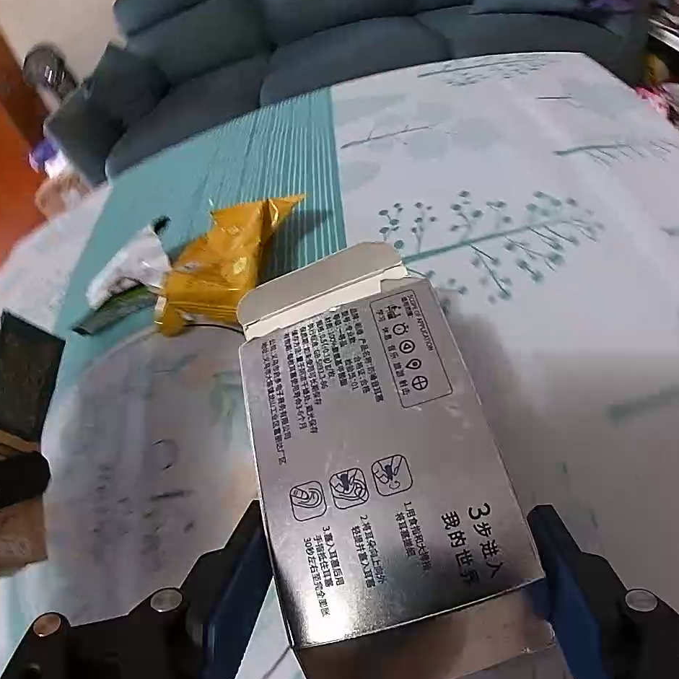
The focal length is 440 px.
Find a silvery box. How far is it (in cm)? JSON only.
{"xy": [404, 558], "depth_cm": 9.5}
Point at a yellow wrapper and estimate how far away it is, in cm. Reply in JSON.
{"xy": [216, 268], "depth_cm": 17.5}
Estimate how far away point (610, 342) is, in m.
0.143
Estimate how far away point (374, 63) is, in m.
0.993
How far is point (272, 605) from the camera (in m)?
0.123
